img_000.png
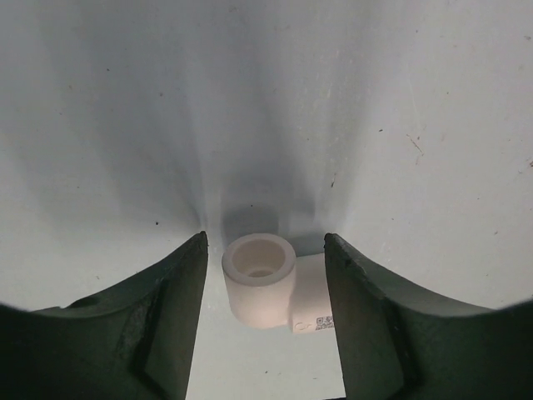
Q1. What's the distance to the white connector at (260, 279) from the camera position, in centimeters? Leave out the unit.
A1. 14.0

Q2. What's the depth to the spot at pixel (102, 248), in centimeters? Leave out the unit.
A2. 15.4

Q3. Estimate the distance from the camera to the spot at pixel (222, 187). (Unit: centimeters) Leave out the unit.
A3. 14.5

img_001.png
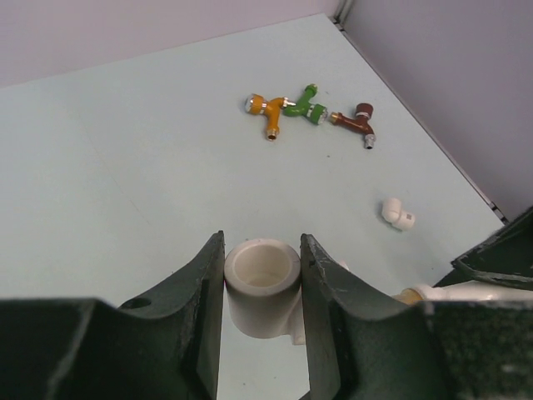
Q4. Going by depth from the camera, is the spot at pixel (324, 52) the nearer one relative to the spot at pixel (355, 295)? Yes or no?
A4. No

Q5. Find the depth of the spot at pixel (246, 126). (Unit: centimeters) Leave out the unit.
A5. 65.8

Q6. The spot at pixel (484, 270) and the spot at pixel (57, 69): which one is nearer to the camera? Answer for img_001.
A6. spot at pixel (484, 270)

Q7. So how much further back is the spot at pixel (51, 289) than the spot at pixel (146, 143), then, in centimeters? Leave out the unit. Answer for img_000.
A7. 3.6

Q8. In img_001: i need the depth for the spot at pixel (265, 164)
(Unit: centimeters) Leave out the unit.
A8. 63.1

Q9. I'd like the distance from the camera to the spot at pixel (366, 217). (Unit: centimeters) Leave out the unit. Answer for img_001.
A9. 63.4

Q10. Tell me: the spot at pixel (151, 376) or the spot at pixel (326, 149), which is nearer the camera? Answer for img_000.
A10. spot at pixel (151, 376)

